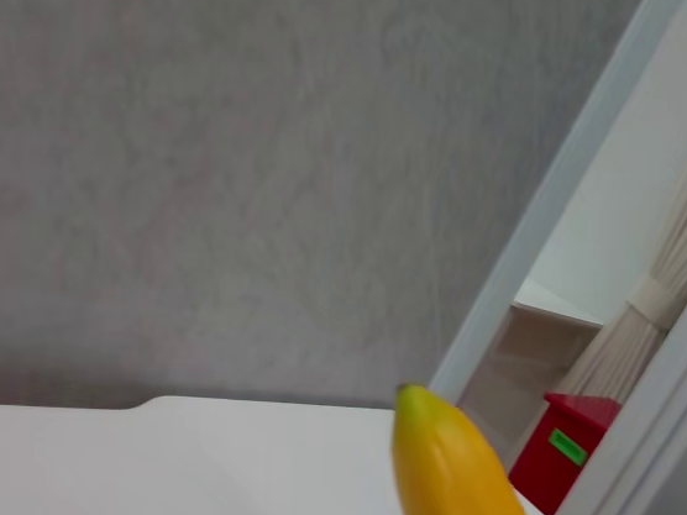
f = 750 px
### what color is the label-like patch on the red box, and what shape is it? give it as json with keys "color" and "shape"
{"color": "green", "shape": "rectangle"}

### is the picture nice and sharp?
no, it's fairly soft and blurry, especially on the yellow thing up close.

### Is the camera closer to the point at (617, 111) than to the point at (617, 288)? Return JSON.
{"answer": true}

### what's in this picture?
a yellow-orange object with a greenish tip pokes up in front of a white surface and a grey backdrop, with a red box and a tied beige curtain off to the right.

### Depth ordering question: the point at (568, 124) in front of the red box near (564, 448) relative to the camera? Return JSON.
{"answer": true}

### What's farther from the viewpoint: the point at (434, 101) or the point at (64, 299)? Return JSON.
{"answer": "point at (434, 101)"}

